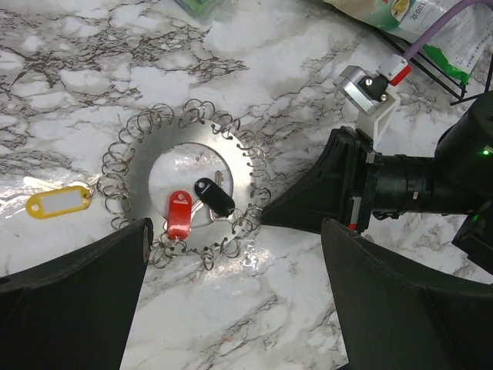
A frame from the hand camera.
Input: Suppose the yellow plastic tag at (54, 203) and the black key at (209, 193) switched positions. On which side of the black key at (209, 193) would the yellow plastic tag at (54, 203) then be, right or left?
Output: right
Input: One statement says the yellow plastic tag at (54, 203) is right of the image centre; another says it is left. Which should be rejected, the first or the second?
Output: the first
